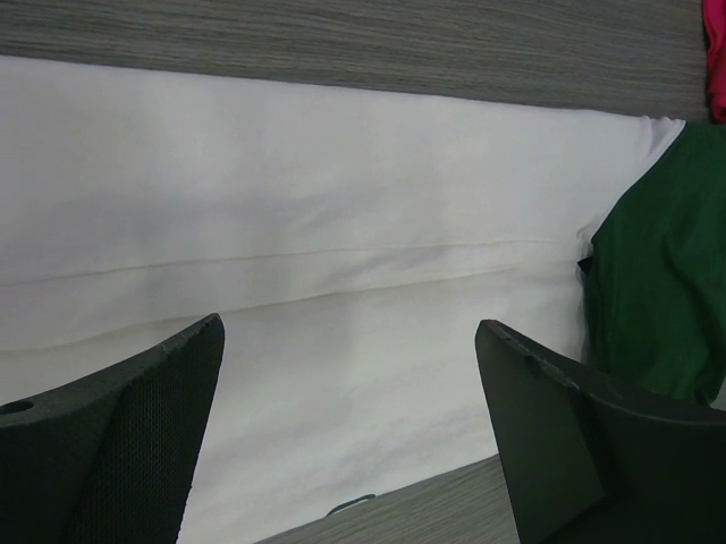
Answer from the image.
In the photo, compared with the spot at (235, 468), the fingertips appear higher.
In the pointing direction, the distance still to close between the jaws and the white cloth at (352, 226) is 9.5 cm.
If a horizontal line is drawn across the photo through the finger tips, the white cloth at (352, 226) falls above it.
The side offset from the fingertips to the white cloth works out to 0.2 cm left.
